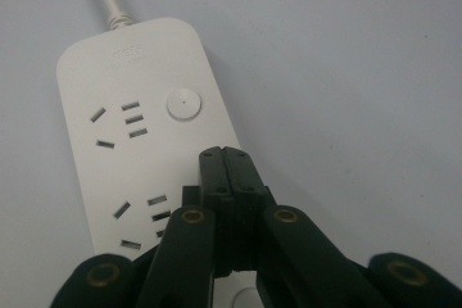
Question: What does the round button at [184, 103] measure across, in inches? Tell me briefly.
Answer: The round button at [184, 103] is approximately 0.5 in in width.

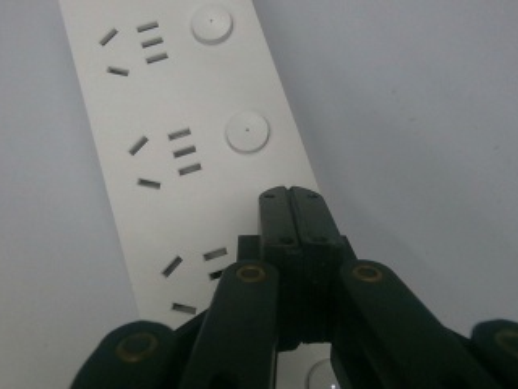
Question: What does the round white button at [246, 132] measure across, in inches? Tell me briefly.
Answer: The round white button at [246, 132] is approximately 0.6 in in width.

